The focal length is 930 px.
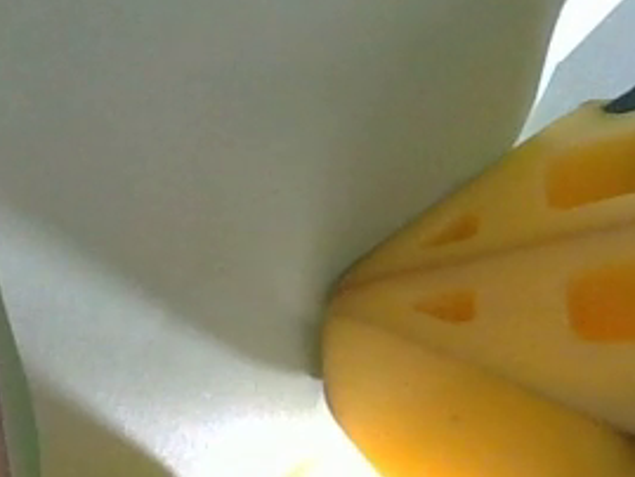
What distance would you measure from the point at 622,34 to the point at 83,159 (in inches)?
2.80

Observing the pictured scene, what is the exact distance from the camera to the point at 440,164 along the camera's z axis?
9.8 centimetres

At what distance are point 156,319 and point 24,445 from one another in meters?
0.02

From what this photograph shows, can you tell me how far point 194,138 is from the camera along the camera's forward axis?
3.13 inches

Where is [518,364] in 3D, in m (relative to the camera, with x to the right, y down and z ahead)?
(0.015, 0.010, 0.074)

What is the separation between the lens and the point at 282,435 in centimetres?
9.7

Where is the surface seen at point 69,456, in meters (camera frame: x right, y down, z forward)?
(-0.022, 0.020, 0.081)

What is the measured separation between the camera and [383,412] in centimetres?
8.9

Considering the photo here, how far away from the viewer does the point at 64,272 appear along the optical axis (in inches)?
2.96

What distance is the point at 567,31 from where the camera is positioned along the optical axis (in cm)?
10.7

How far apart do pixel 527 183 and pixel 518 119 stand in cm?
1.0

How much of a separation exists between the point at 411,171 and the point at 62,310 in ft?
0.13

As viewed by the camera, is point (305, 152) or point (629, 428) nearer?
point (629, 428)

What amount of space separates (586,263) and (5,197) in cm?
4.8

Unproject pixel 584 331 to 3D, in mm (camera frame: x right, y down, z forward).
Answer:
(22, 8, 82)

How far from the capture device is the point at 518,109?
0.10 m

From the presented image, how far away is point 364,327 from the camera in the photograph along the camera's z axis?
8.7cm

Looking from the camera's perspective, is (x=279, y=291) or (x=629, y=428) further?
(x=279, y=291)

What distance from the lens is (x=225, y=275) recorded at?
8.6 centimetres
